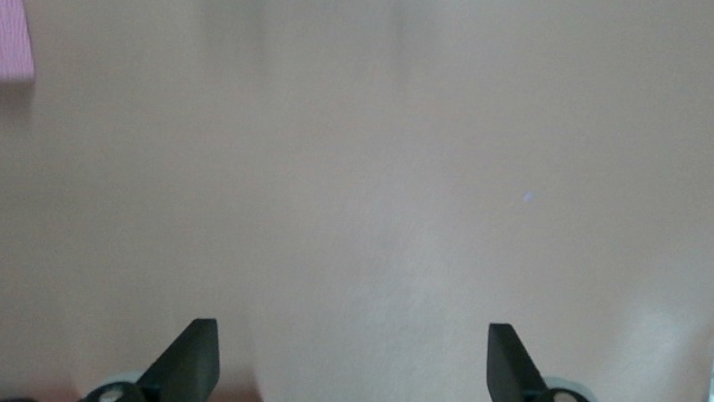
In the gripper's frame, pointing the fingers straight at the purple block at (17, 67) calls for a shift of 245 millimeters to the left and 122 millimeters up.
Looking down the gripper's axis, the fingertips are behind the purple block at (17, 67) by 164 millimeters.
